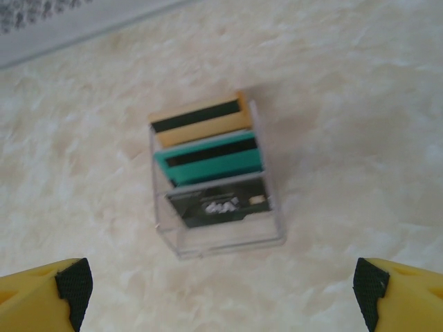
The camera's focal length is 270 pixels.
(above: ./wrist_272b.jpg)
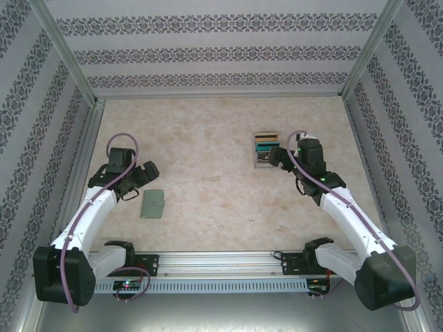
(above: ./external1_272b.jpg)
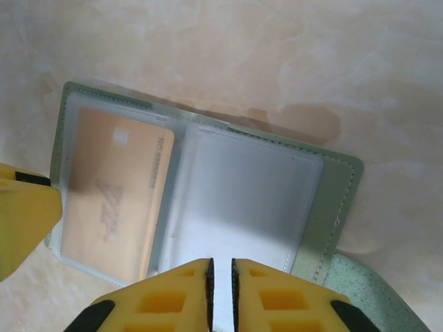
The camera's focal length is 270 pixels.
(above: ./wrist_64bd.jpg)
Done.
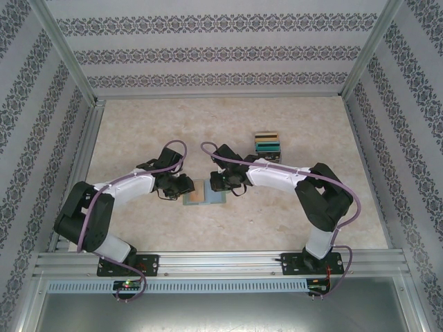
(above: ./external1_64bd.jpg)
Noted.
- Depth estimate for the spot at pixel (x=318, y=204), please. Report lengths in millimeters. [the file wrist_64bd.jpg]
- 117 millimeters
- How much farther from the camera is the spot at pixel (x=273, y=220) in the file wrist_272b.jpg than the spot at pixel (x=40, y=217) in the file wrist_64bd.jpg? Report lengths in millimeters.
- 138 millimeters
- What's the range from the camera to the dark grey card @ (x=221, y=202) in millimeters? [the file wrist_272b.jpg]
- 240 millimeters
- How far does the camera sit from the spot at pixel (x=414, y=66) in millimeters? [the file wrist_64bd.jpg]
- 99 millimeters
